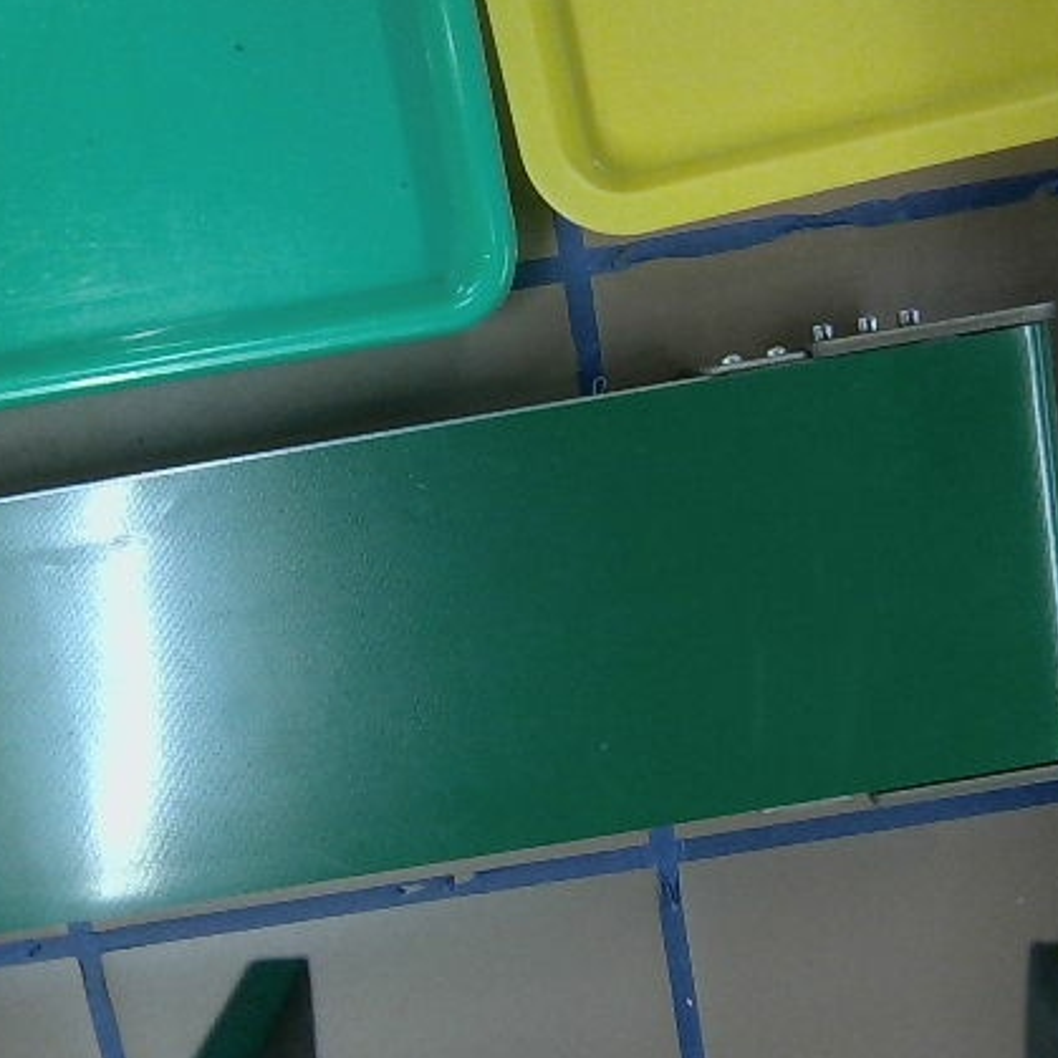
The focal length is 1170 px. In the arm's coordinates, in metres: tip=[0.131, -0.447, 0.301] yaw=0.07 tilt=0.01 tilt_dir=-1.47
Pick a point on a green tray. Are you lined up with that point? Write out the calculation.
Green tray: at (79, 167)
Where the gripper would land: (613, 643)
Offset right in the image: about -0.192 m
Offset up in the image: about 0.171 m
Image right, in the arm's axes = (cos(yaw), sin(yaw)) = (cos(0.07), sin(0.07)) = (0.998, 0.070)
Image up, in the arm's axes = (-sin(yaw), cos(yaw)) = (-0.070, 0.998)
Move = offset right * image right + offset up * image up = -0.192 * (0.998, 0.070) + 0.171 * (-0.070, 0.998) = (-0.204, 0.157) m
New position = tip + move = (0.131, -0.447) + (-0.204, 0.157) = (-0.073, -0.290) m
Length of the move = sqrt((-0.204)^2 + 0.157^2) = 0.257 m
Lined up (within 0.02 m)? 0.257 >= 0.02, so no
